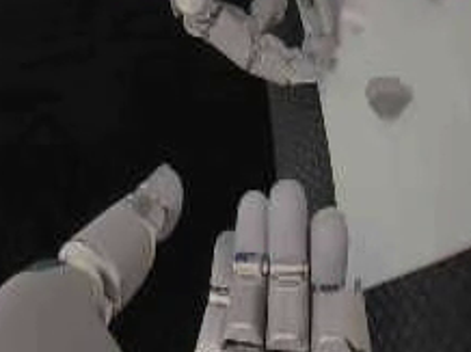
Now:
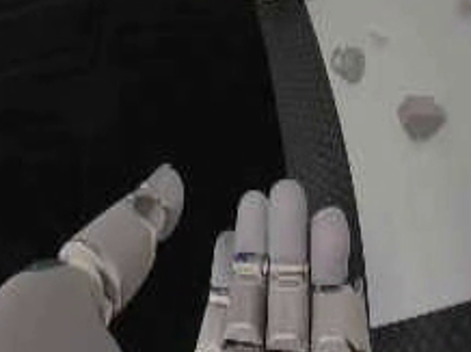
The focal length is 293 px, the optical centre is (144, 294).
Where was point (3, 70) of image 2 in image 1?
[3, 53]
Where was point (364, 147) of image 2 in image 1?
[341, 131]
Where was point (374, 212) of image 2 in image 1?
[350, 192]
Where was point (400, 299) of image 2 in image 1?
[379, 270]
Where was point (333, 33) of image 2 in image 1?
[316, 24]
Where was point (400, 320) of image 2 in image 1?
[375, 287]
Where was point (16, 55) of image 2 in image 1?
[16, 39]
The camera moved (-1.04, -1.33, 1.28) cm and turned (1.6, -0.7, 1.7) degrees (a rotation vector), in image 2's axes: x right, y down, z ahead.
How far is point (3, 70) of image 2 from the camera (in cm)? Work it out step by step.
Same point in image 1: (3, 53)
Lens distortion: too large to triangulate
Depth ~ 78.6 cm
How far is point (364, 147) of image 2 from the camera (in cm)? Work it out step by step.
Same point in image 1: (341, 131)
Lens distortion: too large to triangulate
Depth ~ 16.6 cm
